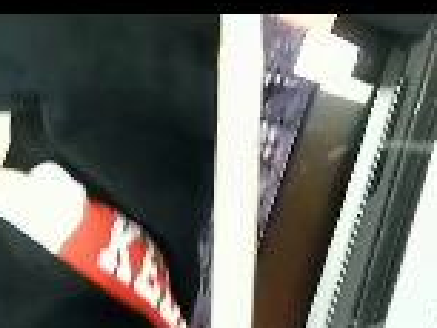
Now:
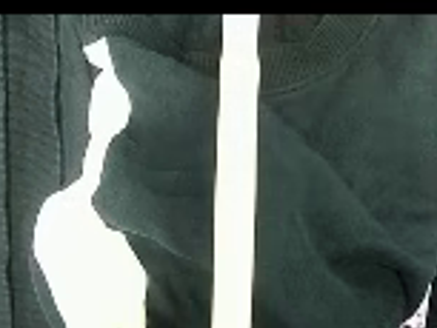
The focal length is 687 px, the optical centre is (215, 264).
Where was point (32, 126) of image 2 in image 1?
out of view
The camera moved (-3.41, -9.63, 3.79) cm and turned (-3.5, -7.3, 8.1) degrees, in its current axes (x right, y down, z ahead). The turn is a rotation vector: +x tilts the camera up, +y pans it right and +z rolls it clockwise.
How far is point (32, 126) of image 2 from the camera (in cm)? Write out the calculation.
Match in image 1: out of view, so can't triangulate
Estimated depth: about 28.7 cm
